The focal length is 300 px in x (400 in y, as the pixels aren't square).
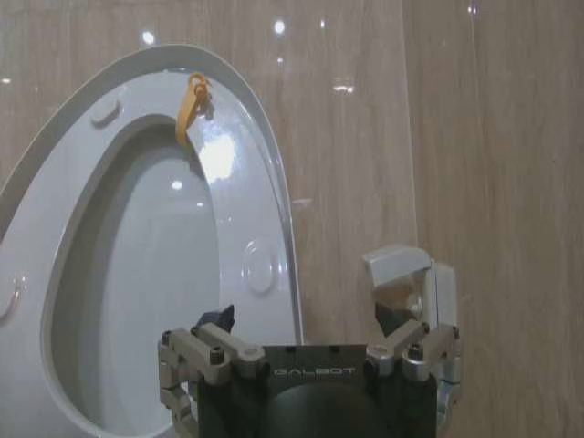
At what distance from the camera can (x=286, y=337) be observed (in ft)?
0.966

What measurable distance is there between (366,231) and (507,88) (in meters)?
0.320

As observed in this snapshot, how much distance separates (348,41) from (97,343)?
644mm

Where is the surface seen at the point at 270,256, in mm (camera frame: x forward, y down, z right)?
(317, 26, -28)

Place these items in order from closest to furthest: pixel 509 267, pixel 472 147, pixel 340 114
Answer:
pixel 509 267, pixel 472 147, pixel 340 114

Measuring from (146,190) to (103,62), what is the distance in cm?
41.0

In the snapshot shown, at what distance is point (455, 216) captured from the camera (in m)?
0.486

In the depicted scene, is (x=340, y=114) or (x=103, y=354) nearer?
(x=103, y=354)

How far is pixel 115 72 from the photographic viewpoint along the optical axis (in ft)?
1.478

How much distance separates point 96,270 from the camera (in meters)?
0.393

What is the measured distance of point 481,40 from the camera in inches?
15.86

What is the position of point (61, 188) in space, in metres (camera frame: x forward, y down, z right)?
(0.381, -0.035, -0.308)

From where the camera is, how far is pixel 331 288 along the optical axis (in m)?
0.612

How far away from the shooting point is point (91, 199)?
392 millimetres

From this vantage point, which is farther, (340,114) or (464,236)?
(340,114)

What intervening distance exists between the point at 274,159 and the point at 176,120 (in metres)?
0.146

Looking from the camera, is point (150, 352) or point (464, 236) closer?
point (150, 352)

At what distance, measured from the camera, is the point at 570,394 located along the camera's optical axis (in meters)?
0.292

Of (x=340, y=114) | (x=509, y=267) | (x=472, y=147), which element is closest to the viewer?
(x=509, y=267)

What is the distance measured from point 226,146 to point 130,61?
0.712 feet

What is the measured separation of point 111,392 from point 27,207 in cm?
20.8

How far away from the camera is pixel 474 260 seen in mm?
439

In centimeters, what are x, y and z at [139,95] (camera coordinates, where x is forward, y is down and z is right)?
(41.9, -13.8, -22.6)
